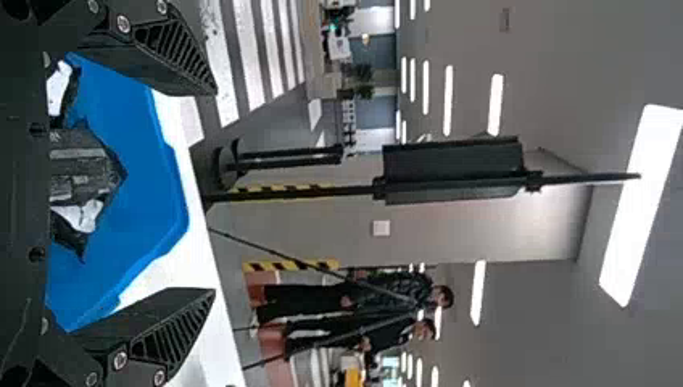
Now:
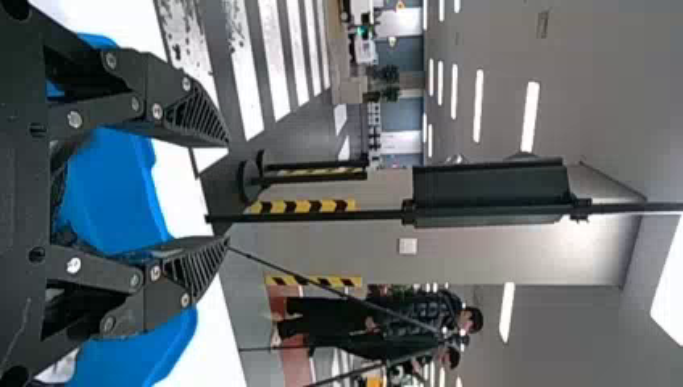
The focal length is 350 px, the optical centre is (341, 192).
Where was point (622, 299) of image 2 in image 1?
[577, 271]
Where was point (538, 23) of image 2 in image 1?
[501, 17]
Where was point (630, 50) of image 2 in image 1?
[580, 43]
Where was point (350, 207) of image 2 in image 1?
[324, 187]
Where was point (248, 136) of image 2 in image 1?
[223, 123]
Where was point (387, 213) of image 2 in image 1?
[360, 189]
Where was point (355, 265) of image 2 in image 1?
[331, 249]
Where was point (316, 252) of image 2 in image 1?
[293, 236]
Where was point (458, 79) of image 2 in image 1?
[429, 75]
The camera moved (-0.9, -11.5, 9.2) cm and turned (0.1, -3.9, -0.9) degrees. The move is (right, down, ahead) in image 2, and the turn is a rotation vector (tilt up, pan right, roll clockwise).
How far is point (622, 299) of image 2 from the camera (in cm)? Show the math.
Same point in image 1: (577, 271)
Lens distortion: small
Without the rotation = (577, 271) rotated by (-0.1, 3.9, 0.9) degrees = (612, 280)
Disparity in y = 280 - 299 = -19 px
Pixels from centre = 280 - 192 = 88 px
Depth = (focal length * move down - pixels from centre * move ahead) / disparity = (350 * (-11.5) - 88 * 9.2) / (-19) = (-4025 - 809.6) / (-19) = -4834.6 / (-19) = 254.5 cm
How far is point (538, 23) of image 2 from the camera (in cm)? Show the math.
Same point in image 1: (501, 17)
Lens distortion: small
Without the rotation = (501, 17) rotated by (-0.1, 3.9, 0.9) degrees = (533, 14)
Disparity in y = 14 - 23 = -9 px, too small to triangulate
Depth by eye ≈ 386.0 cm
